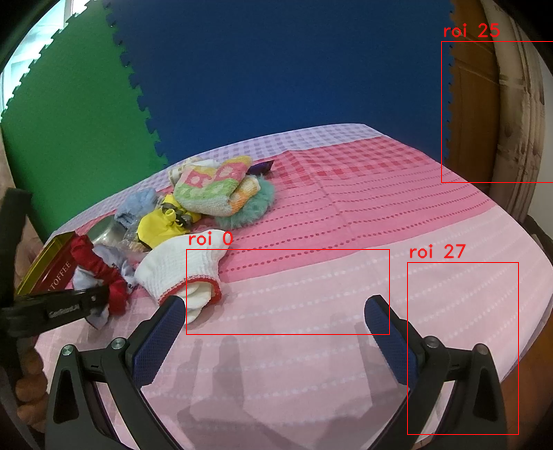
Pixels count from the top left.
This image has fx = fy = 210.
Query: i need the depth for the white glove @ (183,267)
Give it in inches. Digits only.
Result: 6.2
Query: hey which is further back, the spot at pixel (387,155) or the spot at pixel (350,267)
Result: spot at pixel (387,155)
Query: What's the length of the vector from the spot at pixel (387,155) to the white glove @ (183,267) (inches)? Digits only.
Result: 13.3
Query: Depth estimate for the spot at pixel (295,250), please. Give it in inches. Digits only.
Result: 7.3
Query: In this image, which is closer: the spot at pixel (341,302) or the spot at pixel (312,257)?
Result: spot at pixel (341,302)
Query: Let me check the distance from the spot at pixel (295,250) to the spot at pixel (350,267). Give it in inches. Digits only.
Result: 2.0
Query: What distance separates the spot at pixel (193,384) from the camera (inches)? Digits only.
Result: 4.1
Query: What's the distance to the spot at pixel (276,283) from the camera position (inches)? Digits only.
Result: 6.3
